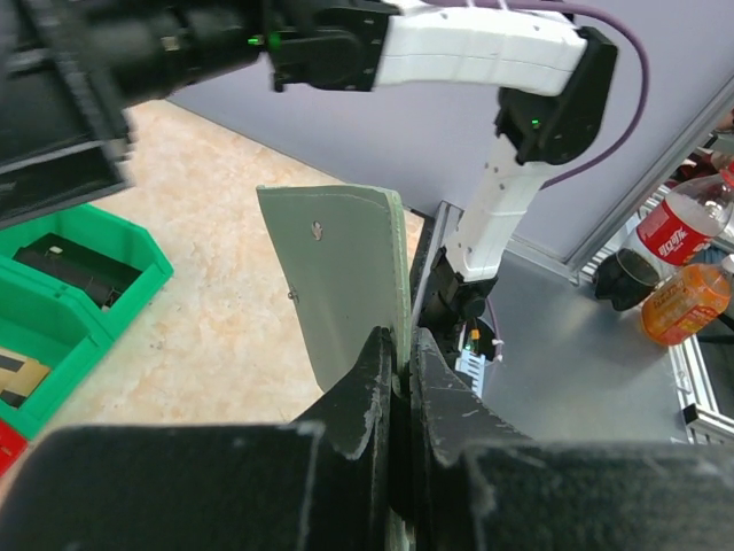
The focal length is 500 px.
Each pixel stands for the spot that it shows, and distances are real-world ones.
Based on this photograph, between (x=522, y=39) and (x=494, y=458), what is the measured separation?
405mm

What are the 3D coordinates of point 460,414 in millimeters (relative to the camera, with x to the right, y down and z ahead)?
(16, 23, 82)

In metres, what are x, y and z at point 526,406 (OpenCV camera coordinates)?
(0.236, 0.193, 0.713)

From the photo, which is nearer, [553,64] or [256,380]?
[553,64]

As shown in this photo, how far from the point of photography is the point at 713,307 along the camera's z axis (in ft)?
2.684

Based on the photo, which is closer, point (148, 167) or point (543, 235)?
point (148, 167)

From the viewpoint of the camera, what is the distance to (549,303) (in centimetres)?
88.8

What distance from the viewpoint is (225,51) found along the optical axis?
1.009ft

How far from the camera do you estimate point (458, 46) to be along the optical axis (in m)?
0.359

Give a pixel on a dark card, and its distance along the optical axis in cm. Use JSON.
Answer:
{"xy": [82, 264], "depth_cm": 61.3}

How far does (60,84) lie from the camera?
0.229m

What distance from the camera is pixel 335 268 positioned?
0.167 m

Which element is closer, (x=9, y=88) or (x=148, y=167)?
(x=9, y=88)

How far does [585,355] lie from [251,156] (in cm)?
67.4

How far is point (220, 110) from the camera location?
962 millimetres

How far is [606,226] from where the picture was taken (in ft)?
2.966

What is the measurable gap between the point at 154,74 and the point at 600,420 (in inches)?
29.26

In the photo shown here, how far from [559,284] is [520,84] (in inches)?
24.06
